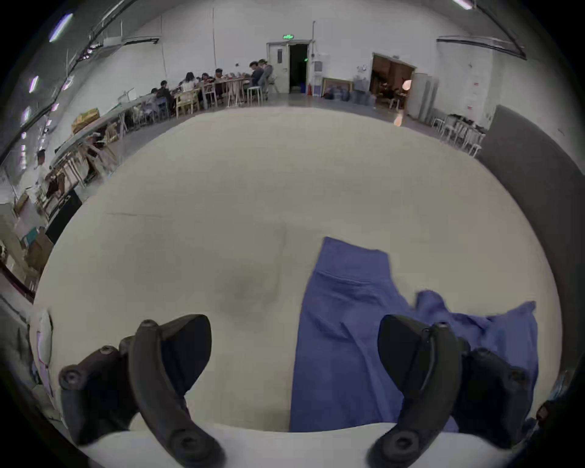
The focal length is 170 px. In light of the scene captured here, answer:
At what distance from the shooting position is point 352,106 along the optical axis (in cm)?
387.6

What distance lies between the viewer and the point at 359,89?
159.25 inches

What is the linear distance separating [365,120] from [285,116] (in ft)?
1.30

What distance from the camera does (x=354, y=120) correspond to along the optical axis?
0.67 metres

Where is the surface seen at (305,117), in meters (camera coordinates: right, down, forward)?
(0.054, -0.509, 0.643)

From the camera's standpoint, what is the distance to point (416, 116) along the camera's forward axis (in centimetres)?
417.7

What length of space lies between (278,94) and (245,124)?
596.4 centimetres

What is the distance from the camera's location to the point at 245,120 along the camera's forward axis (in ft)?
2.04

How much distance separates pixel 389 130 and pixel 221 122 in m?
0.77

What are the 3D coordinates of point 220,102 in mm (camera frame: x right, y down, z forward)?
(-2074, -3778, 3739)

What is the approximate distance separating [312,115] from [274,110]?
230 millimetres

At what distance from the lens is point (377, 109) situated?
4120mm

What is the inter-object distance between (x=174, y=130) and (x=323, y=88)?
5.97 metres

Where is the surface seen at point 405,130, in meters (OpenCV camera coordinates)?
(0.601, -0.559, 0.692)

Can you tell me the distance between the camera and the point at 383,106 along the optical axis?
481.9 centimetres

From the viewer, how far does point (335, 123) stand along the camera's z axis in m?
0.60

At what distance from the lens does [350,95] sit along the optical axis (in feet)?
13.62

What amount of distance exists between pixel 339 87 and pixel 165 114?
5598 mm
